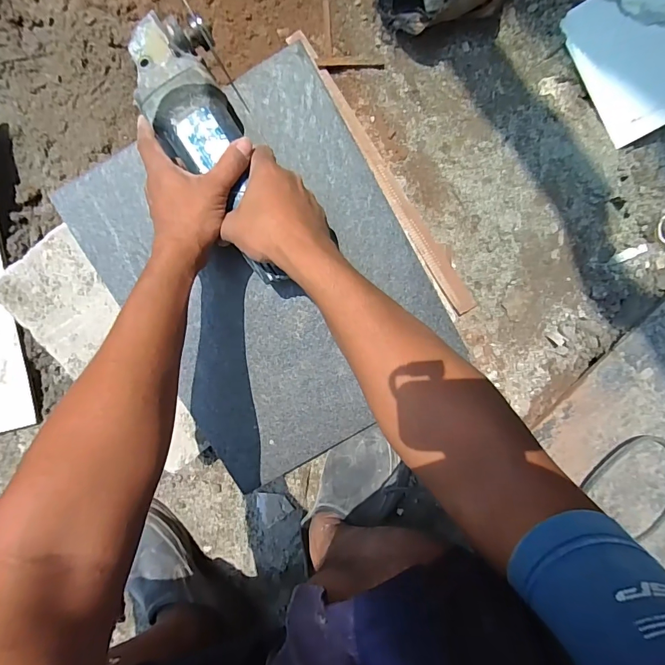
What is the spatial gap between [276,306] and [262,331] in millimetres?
33

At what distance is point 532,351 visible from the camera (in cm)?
55.4

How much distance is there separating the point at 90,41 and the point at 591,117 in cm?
62.0

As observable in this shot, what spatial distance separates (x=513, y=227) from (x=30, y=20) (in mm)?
652

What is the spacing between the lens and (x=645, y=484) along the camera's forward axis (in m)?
0.556

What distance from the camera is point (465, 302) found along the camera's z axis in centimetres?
52.3

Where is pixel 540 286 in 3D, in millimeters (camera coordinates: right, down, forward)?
(270, -59, 531)

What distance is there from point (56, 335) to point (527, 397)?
1.956 ft

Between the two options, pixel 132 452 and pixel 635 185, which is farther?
pixel 635 185

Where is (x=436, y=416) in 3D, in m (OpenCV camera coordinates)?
(0.071, 0.058, 0.280)

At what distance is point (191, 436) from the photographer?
486 millimetres

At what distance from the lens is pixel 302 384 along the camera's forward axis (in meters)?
0.471

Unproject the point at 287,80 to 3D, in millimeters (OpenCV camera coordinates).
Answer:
(-47, -264, 429)

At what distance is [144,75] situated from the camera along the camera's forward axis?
1.171 feet

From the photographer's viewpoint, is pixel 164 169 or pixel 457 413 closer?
pixel 457 413

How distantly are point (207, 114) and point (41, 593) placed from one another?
0.371 m

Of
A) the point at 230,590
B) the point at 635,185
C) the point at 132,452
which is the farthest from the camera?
the point at 230,590

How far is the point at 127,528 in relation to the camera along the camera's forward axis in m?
0.267

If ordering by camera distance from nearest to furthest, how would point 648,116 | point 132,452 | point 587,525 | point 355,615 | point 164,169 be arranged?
point 355,615 → point 587,525 → point 132,452 → point 164,169 → point 648,116

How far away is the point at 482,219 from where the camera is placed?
51.5 cm

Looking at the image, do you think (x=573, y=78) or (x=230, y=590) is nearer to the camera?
(x=573, y=78)

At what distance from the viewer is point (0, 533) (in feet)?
0.732

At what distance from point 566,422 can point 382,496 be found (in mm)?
256
